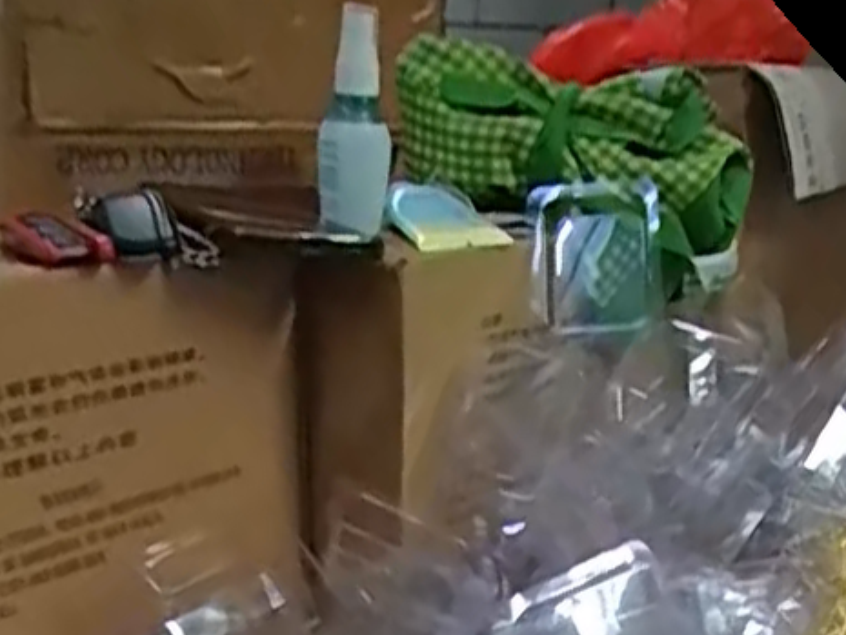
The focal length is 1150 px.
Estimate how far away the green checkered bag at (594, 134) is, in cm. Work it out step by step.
Endpoints: (398, 55), (745, 215)
Actual size ≈ 23.3 cm
Apparent size = √((745 − 398)² + (215 − 55)²) = 382 px
Depth = focal length × actual size / apparent size = 1150 × 23.3 / 382 = 70.1 cm
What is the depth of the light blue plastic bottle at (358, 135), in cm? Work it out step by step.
Endpoints: (354, 2), (354, 234)
Actual size ≈ 12.6 cm
Apparent size = 234 − 2 = 232 px
Depth = focal length × actual size / apparent size = 1150 × 12.6 / 232 = 62.5 cm
